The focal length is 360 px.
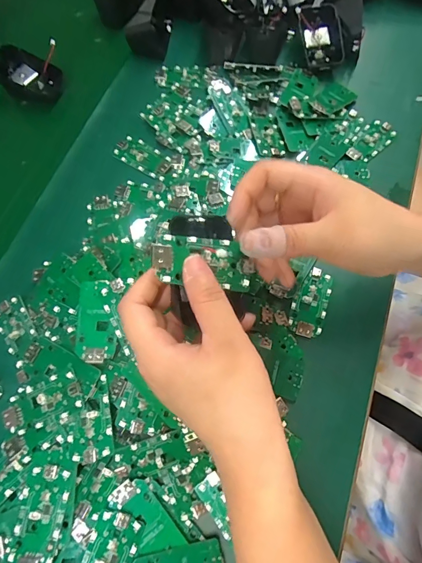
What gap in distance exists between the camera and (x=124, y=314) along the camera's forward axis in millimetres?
205

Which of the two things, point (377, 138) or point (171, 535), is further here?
point (377, 138)

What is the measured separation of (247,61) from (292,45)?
73 mm

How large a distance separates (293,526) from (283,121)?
363 millimetres

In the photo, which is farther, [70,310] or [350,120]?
[350,120]

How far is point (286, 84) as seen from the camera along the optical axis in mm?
412

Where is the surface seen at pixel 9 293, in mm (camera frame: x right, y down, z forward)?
(-179, 10, 324)

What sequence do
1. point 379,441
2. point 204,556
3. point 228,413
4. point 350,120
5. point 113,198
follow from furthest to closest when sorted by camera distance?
1. point 350,120
2. point 113,198
3. point 379,441
4. point 204,556
5. point 228,413

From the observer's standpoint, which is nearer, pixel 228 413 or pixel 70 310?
pixel 228 413

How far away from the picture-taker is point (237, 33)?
404 mm

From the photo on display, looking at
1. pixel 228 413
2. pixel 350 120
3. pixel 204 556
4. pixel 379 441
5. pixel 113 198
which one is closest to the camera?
pixel 228 413

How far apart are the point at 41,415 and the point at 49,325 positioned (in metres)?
0.068

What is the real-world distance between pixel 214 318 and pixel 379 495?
23.6 centimetres

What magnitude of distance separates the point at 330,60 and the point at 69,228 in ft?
1.132

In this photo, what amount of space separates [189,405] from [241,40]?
396mm

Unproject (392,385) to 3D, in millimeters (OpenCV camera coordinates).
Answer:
(161, 92, 324)

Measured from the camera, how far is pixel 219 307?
19.6cm

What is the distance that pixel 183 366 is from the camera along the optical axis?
18.3cm

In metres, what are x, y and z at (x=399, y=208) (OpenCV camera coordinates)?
(0.118, -0.046, 0.229)

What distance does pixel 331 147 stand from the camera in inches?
14.85

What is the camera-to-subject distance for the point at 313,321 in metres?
0.315

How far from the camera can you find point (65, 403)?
0.265 metres

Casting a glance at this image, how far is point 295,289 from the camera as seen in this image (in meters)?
0.324
